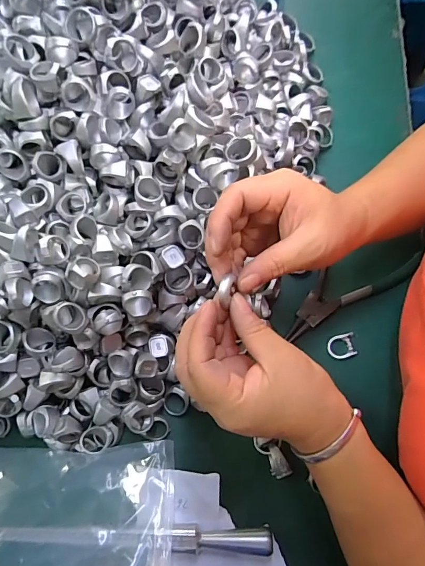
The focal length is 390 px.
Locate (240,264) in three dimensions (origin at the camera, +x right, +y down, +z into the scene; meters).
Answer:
(0.021, -0.011, 0.302)

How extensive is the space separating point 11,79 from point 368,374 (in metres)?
0.395

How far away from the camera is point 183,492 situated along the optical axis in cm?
31.0

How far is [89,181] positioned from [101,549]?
30.7 centimetres

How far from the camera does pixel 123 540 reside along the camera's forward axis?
0.284 metres

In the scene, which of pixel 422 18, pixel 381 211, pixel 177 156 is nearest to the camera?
pixel 381 211

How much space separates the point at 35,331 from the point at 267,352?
0.205 meters

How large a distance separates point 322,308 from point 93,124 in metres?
0.262

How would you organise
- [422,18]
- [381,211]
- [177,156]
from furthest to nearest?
[422,18] → [177,156] → [381,211]

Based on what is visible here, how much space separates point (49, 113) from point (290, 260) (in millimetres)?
249

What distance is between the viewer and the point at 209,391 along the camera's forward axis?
228 millimetres

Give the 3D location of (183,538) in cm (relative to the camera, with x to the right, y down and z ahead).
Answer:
(-2.3, 20.4, 28.3)

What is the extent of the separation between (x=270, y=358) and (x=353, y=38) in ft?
1.469

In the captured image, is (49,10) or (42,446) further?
(49,10)

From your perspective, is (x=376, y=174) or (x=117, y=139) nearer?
(x=376, y=174)

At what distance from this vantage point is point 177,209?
1.175 feet

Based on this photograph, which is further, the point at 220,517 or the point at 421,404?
the point at 220,517

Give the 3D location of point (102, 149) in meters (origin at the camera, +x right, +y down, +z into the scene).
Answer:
(-0.092, -0.107, 0.342)

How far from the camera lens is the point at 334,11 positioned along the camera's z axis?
0.532 m

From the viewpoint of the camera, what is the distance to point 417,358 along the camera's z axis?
0.946 ft

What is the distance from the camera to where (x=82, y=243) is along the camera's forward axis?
0.329 metres

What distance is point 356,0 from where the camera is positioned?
21.12 inches

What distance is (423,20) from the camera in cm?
130.1
